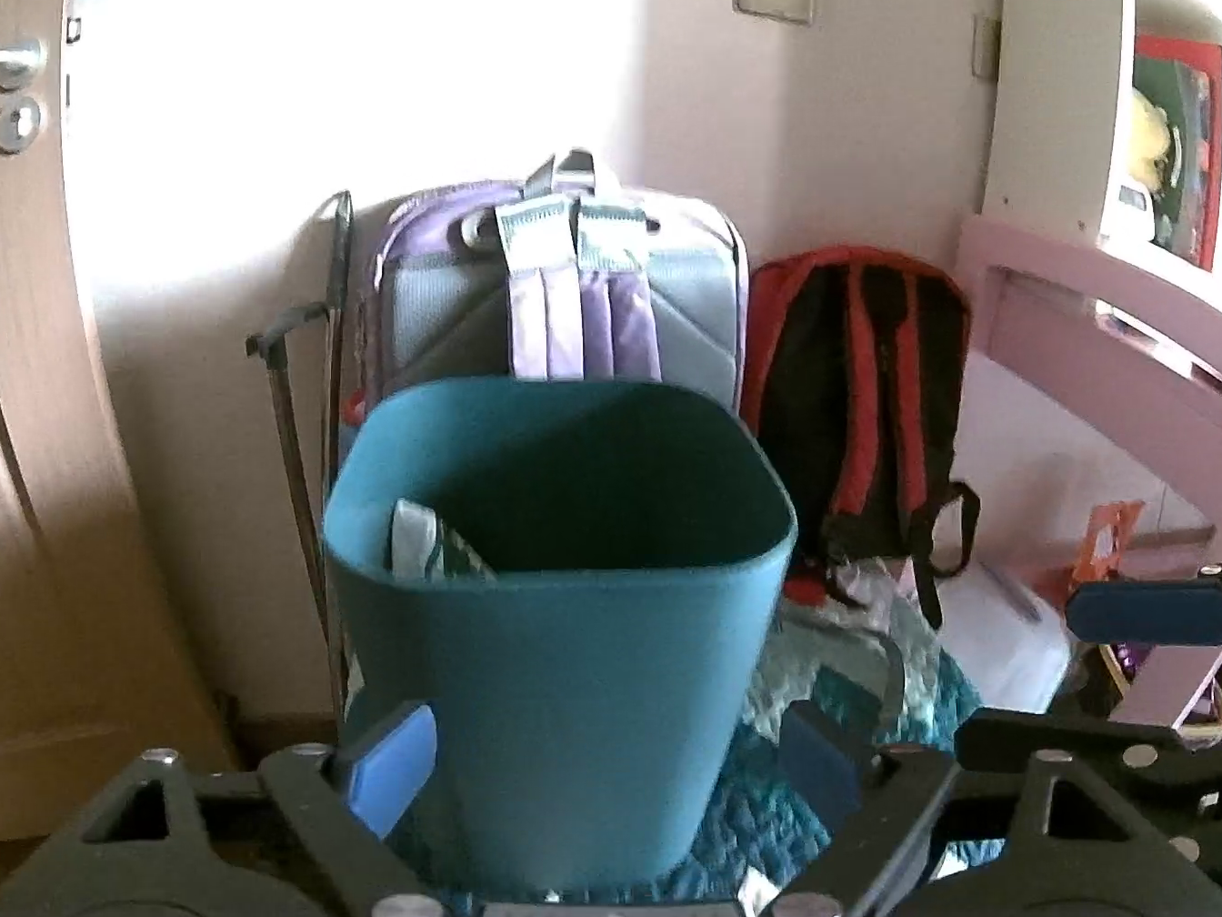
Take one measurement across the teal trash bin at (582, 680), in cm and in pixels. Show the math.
Physical size ≈ 19.1 cm
Edges: (347, 629), (762, 641)
Size in the image = sqrt((762 - 347)^2 + (641 - 629)^2) = 415 px
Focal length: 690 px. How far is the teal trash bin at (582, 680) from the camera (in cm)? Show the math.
Distance = focal length * physical size / size in the image = 690 * 19.1 / 415 = 31.8 cm
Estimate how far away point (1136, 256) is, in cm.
49.7
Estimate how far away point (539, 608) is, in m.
0.266
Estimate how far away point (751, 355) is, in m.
0.660
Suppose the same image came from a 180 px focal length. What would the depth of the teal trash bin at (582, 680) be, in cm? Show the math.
Distance = focal length * physical size / size in the image = 180 * 19.1 / 415 = 8.3 cm
